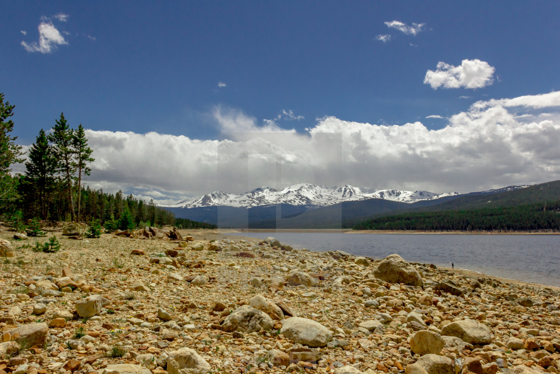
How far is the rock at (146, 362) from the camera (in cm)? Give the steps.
Edges: (135, 358), (156, 358)
Real size ≈ 37.6 cm
Apparent size = 156 − 135 = 21 px
Focal length ≈ 290 px
Distance from the camera = focal length × real size / apparent size = 290 × 37.6 / 21 = 519.2 cm
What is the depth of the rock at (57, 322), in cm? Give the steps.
Edges: (49, 322), (66, 322)
Real size ≈ 36.6 cm
Apparent size = 66 − 49 = 17 px
Distance from the camera = focal length × real size / apparent size = 290 × 36.6 / 17 = 624.4 cm
